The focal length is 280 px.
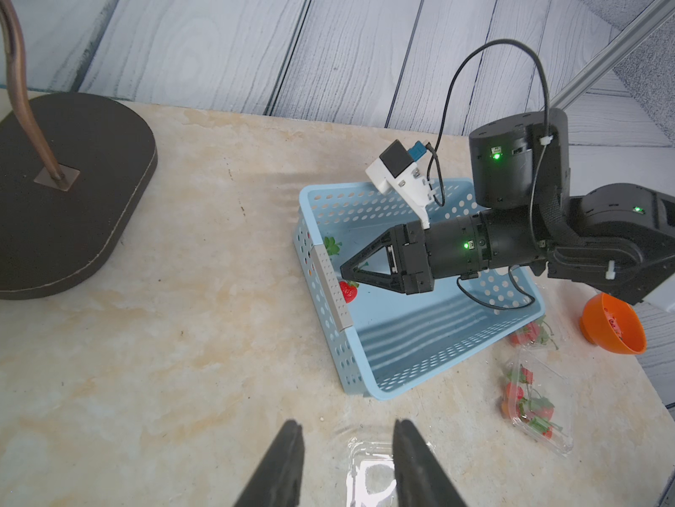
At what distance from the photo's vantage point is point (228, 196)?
34.3cm

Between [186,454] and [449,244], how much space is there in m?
0.279

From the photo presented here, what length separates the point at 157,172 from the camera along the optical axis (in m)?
0.318

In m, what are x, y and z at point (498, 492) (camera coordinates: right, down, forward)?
(0.188, 0.262, 0.325)

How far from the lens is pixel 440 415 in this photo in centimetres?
33.5

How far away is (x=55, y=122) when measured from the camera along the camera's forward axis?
27.9 centimetres

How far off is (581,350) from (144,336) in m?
0.661

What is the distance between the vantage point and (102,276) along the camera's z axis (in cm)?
25.5

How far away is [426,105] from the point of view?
1.807 ft

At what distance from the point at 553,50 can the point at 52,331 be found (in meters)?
0.850

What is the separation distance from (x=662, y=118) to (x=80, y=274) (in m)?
0.936

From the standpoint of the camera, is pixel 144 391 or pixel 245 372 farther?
pixel 245 372

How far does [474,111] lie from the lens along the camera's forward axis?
61.5 cm

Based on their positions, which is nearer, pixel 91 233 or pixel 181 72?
pixel 91 233

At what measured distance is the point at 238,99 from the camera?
15.83 inches

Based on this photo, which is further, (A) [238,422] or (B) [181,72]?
(B) [181,72]

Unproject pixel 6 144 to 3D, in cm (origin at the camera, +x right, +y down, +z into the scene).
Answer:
(-29.1, -9.0, 25.1)

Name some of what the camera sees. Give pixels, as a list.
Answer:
- clear container [368, 469]
